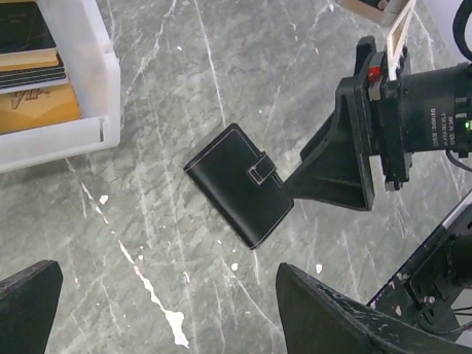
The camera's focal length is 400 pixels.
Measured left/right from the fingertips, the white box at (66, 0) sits 3.7 inches left.
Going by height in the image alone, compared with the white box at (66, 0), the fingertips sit lower.
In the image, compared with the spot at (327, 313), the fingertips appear higher.
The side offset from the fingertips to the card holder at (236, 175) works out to 1.9 inches right.
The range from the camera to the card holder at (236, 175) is 15.5 inches.
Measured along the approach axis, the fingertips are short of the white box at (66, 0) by 9.7 inches.
